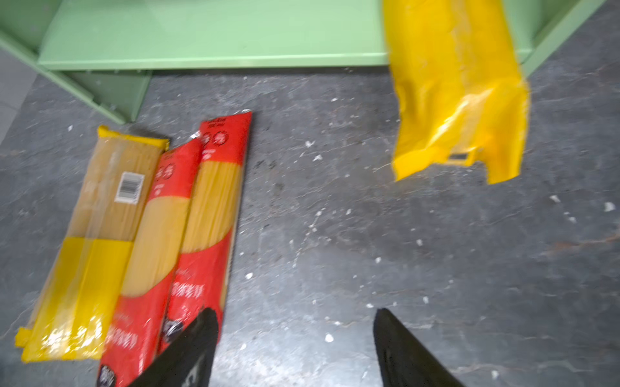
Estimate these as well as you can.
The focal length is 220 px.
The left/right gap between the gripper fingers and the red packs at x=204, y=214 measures 0.115 metres to the left.
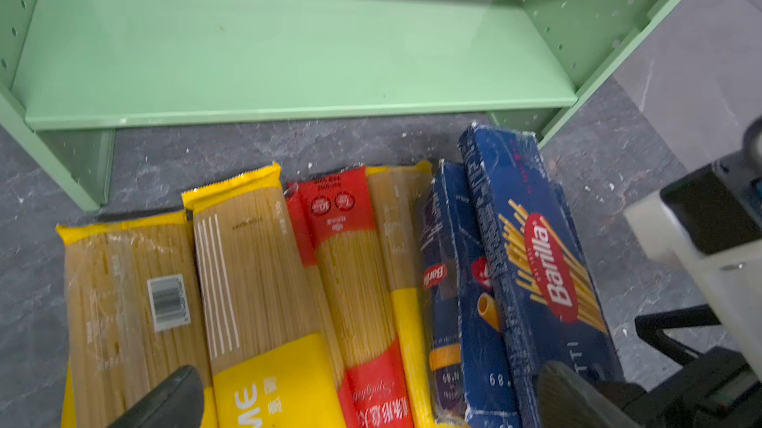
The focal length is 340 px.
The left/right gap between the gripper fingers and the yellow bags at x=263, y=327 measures 0.082 metres to the left.
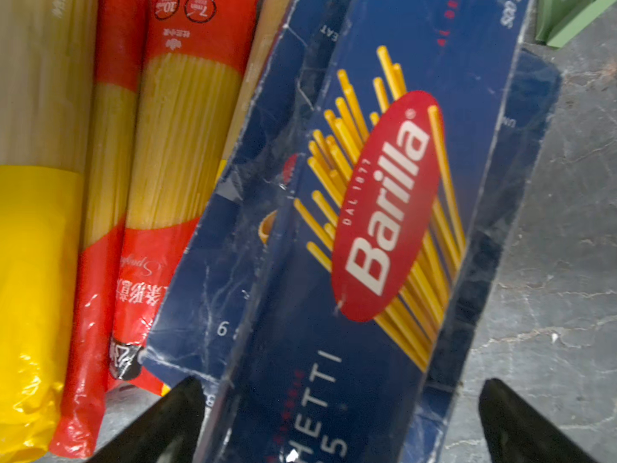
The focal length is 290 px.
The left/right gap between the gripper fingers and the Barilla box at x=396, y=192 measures 0.016 metres to the right.
